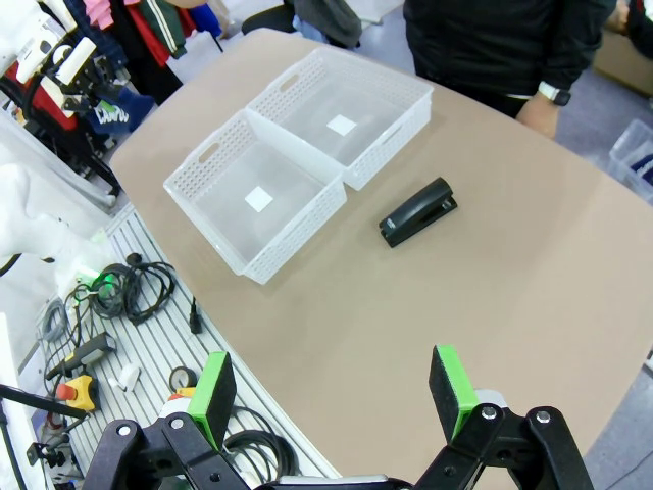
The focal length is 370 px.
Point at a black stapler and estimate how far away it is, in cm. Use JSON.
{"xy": [432, 203], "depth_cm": 49.3}
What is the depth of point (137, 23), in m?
1.421
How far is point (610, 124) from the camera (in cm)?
143.3
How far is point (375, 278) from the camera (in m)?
0.518
